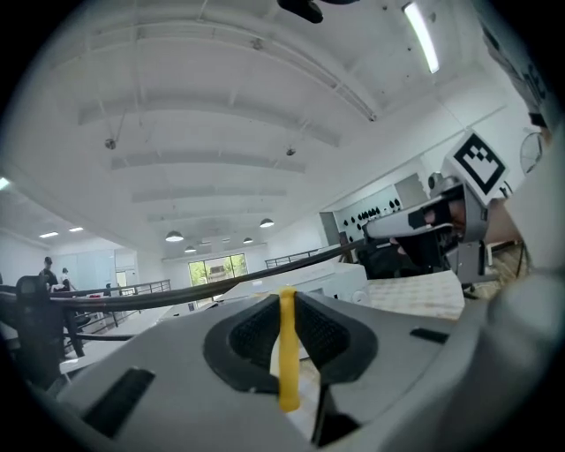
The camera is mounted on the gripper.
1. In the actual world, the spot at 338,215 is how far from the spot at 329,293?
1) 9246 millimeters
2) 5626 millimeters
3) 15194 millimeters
2
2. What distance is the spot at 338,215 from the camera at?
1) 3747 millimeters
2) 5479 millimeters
2
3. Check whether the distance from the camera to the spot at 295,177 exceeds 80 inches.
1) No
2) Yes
2
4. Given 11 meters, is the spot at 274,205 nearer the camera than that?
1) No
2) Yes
2
